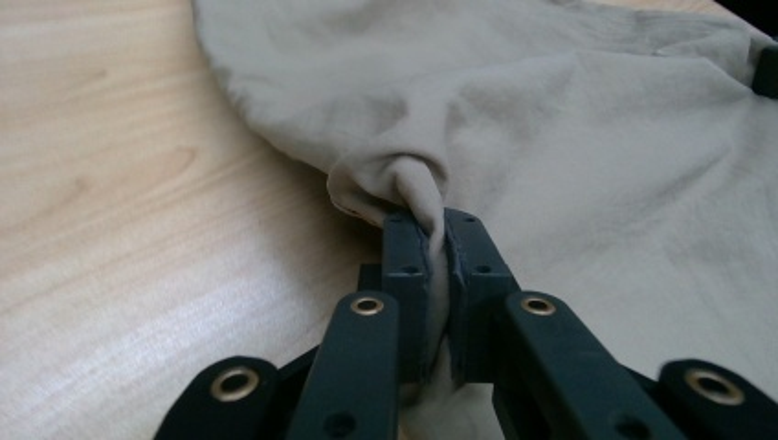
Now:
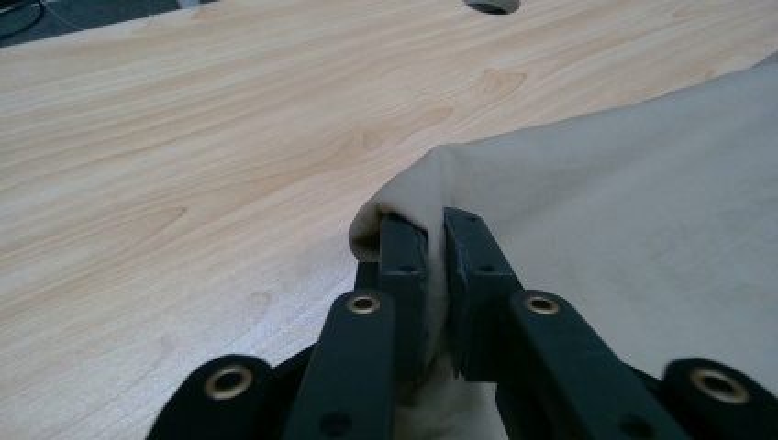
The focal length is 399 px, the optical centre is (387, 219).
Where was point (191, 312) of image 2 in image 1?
[110, 160]
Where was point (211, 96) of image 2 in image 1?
out of view
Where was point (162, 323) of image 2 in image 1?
[76, 167]
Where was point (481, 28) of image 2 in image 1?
out of view
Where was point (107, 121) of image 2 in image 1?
out of view
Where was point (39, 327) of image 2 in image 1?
out of view
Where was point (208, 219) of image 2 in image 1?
[131, 84]
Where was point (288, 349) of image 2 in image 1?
[212, 195]
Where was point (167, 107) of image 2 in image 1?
out of view
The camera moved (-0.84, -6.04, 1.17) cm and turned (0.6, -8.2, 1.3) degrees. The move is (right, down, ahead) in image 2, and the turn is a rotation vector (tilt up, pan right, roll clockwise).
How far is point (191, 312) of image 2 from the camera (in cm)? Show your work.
In image 1: (110, 160)
Lens distortion: small
Corrected for the turn = (110, 160) rotated by (-0.6, 8.2, -1.3) degrees = (187, 174)
Parallax in y = 174 − 312 = -138 px
Pixels from centre = 174 − 219 = -45 px
Depth = (focal length × move down − pixels from centre × move ahead) / parallax = (399 × (-6.04) − (-45) × 1.17) / (-138) = (-2409.96 − (-52.65)) / (-138) = -2357.31 / (-138) = 17.1 cm
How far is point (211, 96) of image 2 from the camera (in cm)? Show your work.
In image 1: out of view, so can't triangulate
Estimated depth ≈ 24.1 cm
